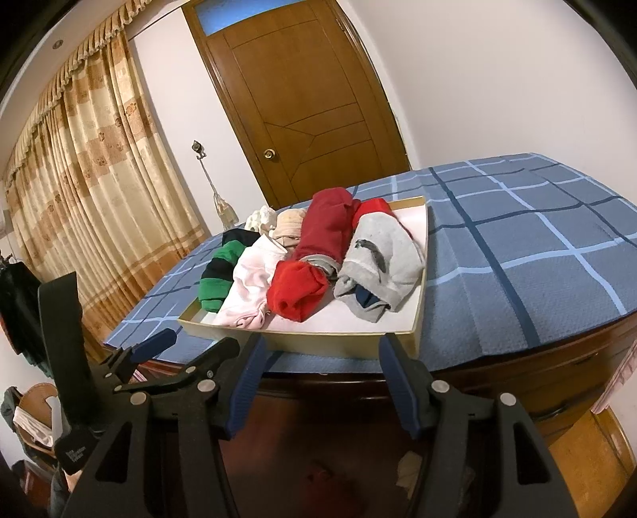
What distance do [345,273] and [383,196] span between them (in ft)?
1.119

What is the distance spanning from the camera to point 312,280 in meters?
0.230

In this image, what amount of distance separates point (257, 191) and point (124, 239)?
1.022 m

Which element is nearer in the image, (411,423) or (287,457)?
(411,423)

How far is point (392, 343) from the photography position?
0.105 meters

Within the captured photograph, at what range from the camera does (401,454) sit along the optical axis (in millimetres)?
216

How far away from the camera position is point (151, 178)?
1101 millimetres

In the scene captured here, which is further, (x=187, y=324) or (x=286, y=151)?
(x=286, y=151)

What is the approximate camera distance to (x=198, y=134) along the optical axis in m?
1.155

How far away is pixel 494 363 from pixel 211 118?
1.594 m

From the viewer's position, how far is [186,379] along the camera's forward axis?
11.9cm

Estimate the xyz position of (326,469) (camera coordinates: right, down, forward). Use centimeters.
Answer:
(0.6, 24.0, 23.2)

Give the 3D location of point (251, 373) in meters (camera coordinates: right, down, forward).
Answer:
(-0.029, 0.041, 0.094)

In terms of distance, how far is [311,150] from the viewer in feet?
4.231

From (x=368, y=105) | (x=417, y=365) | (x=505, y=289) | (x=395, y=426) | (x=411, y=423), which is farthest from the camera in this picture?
(x=368, y=105)

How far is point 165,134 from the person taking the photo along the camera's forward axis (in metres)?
1.108

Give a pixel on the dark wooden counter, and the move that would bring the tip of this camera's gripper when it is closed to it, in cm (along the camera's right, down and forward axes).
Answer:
(518, 371), offset (14.0, 3.3, -0.6)

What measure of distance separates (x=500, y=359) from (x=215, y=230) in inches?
63.01
